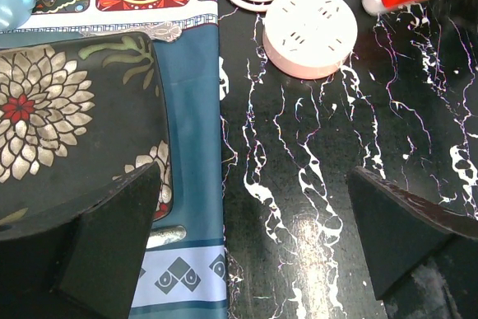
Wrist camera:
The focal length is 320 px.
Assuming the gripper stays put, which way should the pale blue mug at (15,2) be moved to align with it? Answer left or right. Right.
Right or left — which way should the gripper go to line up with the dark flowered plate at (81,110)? Left.
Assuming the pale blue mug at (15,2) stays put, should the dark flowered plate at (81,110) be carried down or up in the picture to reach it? Up.
